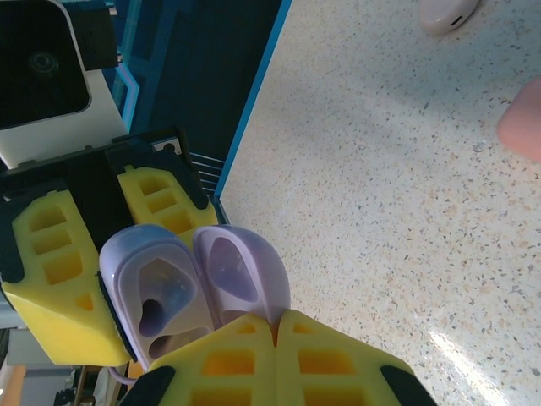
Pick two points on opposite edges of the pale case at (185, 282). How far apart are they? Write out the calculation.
Actual size ≈ 4.4 cm
Edge pixels: (113, 307), (277, 252)
Size in the image = √((277 - 113)² + (307 - 252)²) = 173 px
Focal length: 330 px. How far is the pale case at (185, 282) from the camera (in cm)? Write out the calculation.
Distance from the camera = focal length × actual size / size in the image = 330 × 4.4 / 173 = 8.4 cm
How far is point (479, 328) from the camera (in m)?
0.20
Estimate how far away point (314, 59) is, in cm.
45.3
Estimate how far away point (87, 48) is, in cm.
12.6
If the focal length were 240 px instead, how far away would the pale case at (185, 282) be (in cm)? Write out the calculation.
Distance from the camera = focal length × actual size / size in the image = 240 × 4.4 / 173 = 6.1 cm
